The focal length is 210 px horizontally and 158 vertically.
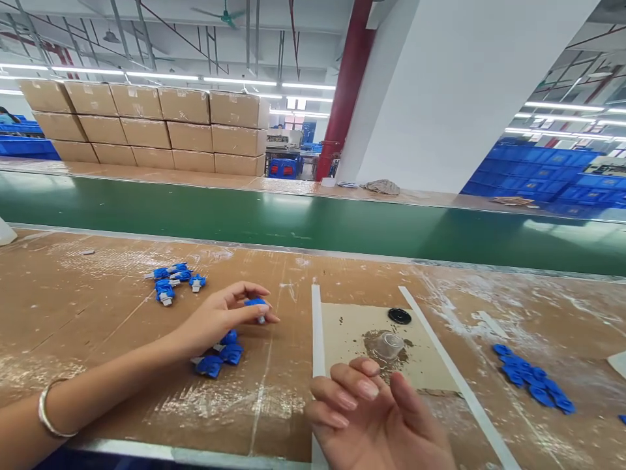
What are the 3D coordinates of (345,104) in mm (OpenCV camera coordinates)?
(243, -1353, 1719)

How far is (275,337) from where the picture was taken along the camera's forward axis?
29.4 cm

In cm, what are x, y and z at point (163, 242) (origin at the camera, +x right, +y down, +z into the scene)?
(-37.3, 2.5, 47.1)

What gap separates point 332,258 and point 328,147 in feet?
5.707

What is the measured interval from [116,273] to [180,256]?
4.73 inches

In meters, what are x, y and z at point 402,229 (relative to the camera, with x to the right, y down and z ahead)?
(0.633, -0.049, 1.622)

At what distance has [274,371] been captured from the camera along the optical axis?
25.1 cm

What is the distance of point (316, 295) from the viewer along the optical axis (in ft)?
1.264

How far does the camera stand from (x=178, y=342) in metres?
0.187

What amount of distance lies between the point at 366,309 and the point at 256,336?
19.2cm

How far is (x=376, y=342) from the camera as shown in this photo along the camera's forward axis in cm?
31.3

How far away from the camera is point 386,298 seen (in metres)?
0.414

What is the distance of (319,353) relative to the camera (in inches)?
11.12

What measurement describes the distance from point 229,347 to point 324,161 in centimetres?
203.2

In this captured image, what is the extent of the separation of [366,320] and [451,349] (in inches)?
4.88

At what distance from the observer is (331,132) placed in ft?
5.885

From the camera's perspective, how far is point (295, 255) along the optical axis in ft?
1.656
